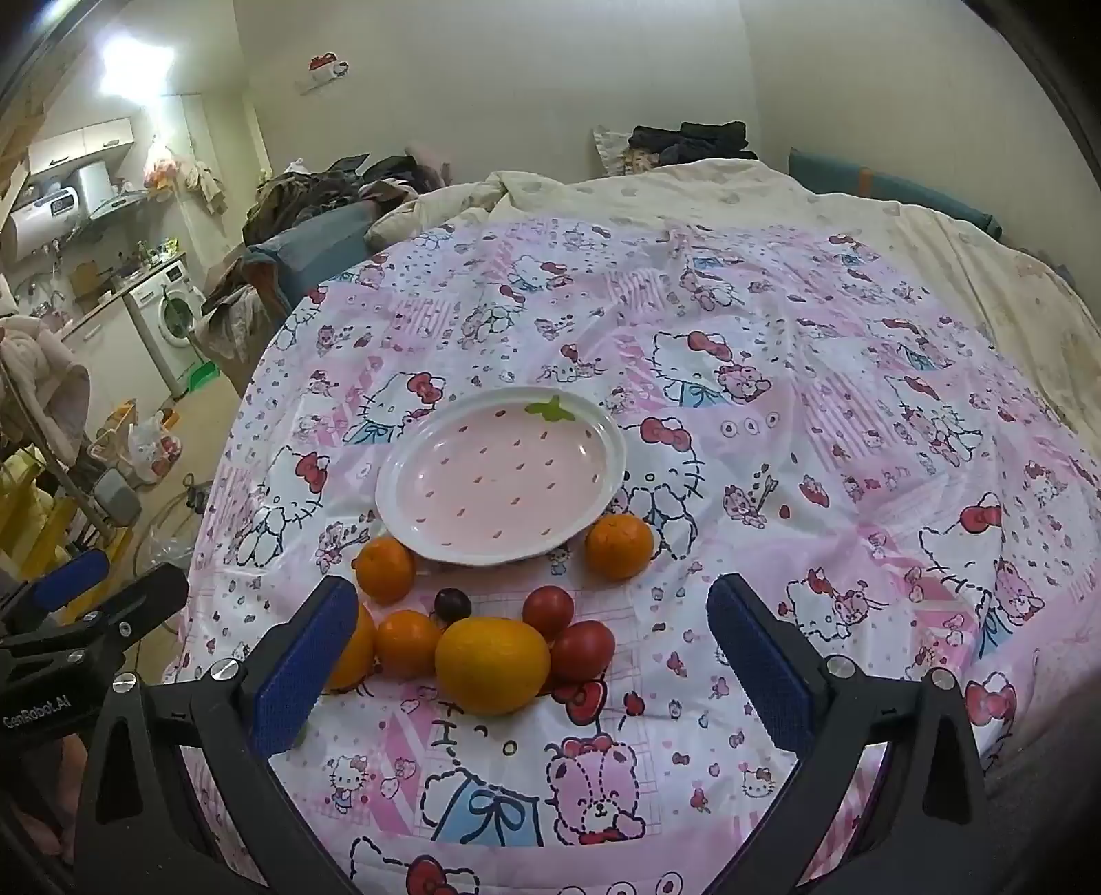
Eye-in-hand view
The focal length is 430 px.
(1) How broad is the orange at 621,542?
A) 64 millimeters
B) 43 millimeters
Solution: B
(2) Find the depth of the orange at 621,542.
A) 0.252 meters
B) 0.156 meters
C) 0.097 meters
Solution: A
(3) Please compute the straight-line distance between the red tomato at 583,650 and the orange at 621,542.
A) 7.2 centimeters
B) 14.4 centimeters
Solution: A
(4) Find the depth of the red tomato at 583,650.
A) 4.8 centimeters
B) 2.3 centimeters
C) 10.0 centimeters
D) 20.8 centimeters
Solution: D
